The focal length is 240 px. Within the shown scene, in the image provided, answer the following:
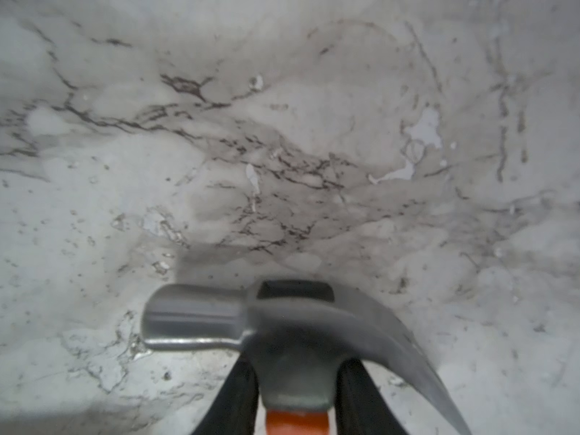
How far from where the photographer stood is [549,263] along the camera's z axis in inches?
3.45

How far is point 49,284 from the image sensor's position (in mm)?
96

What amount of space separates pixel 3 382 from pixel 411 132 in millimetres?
190

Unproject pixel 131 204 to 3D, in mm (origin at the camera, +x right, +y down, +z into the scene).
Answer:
(-58, -4, 90)

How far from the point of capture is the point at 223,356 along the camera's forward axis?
0.099 meters

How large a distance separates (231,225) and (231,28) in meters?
0.061

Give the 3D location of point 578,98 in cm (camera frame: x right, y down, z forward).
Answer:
(9.3, -3.6, 7.8)

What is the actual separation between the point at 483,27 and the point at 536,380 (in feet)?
0.403

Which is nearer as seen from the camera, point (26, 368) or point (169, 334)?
point (169, 334)

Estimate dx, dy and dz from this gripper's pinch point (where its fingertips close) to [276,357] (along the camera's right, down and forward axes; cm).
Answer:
(-0.5, -1.0, -2.0)

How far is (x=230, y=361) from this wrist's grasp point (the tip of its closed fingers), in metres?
0.026

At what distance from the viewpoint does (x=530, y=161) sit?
0.270 feet

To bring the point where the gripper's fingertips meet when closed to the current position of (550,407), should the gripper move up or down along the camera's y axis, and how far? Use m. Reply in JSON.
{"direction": "down", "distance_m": 0.021}

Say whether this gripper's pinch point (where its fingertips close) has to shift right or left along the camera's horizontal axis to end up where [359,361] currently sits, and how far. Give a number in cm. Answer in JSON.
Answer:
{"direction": "right", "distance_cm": 2.2}

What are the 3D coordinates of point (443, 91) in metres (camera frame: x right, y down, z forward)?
(0.050, -0.038, 0.080)

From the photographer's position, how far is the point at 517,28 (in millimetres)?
76

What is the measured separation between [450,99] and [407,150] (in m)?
0.020

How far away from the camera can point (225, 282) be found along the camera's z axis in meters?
0.094

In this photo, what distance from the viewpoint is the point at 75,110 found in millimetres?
85

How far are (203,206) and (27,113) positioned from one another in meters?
0.068

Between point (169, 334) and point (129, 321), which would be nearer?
point (169, 334)

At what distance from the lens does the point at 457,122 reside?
81 millimetres

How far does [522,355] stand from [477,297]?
0.030 metres

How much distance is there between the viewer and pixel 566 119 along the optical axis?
7.9 centimetres
